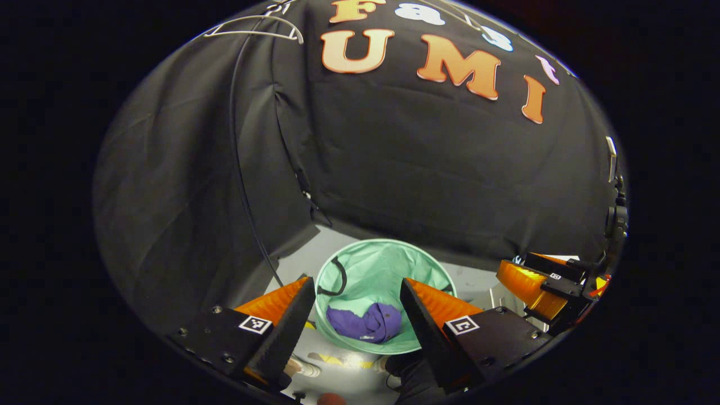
which of point <387, 158> and point <351, 269> does the camera see from farther away -> point <387, 158>
What depth does the camera see point <230, 174> at? -> 577mm
Is it point <396, 189> or point <248, 142> that's closer to the camera? -> point <248, 142>
how far away is point <454, 123> from the camera in this shot -> 588mm
What's the distance to point <243, 215> from the camera position? -> 675mm
How far do you reckon point <387, 158> is from point <243, 215>? -> 703mm
